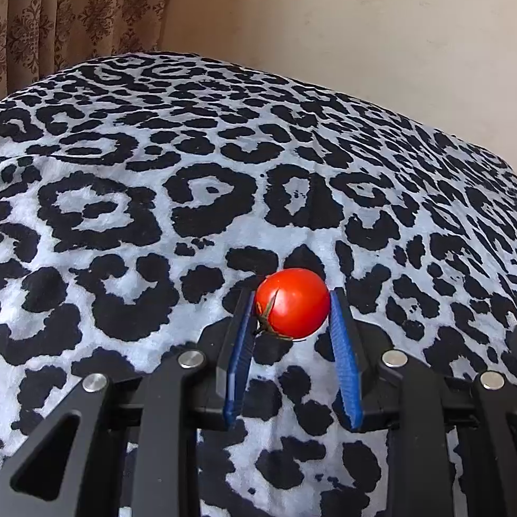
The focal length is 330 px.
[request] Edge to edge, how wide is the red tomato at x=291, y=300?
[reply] 2.7 centimeters
